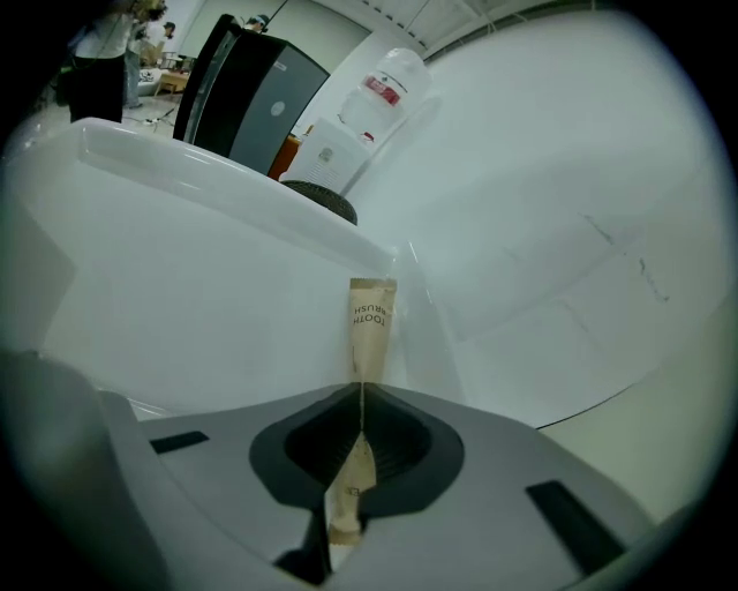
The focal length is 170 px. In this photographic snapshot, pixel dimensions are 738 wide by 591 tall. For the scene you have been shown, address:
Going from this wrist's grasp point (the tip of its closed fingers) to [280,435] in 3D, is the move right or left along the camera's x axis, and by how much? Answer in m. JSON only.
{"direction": "left", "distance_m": 0.026}

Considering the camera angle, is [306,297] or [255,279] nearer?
[255,279]

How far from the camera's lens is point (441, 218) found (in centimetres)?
26.2

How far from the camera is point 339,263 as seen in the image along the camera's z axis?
0.597ft

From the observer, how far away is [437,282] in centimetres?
22.7

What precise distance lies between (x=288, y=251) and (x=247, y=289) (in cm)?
5.2

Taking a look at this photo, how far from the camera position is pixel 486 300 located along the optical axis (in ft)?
0.545

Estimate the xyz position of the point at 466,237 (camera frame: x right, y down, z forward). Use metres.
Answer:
(0.134, -0.079, 0.212)

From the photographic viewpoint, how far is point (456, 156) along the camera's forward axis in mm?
282

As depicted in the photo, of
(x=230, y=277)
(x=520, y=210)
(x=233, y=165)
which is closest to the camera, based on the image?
(x=230, y=277)

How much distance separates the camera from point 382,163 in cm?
61.5

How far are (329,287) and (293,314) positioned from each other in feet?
0.147

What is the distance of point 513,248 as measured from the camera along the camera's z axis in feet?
0.512

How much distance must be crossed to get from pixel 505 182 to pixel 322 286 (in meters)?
0.280

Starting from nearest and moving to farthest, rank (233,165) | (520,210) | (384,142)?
(233,165) < (520,210) < (384,142)

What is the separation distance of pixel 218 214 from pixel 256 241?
41mm

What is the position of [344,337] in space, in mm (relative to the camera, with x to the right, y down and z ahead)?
(-20, 37, 151)

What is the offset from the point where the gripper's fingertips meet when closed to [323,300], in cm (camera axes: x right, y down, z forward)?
(-3.2, -4.8, 4.4)

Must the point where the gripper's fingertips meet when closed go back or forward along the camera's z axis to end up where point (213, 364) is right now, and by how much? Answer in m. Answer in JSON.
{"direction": "back", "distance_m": 0.031}

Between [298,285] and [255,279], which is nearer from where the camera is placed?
[255,279]

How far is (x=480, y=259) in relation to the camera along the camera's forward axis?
0.187 meters

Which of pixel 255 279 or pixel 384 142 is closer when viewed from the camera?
pixel 255 279

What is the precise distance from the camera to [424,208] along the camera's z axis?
0.305 metres

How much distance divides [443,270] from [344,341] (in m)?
0.163

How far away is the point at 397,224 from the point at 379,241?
152 mm

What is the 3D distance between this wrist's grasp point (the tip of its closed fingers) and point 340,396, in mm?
17

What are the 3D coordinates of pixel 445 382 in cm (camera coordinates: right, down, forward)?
(7.6, 8.5, 15.2)
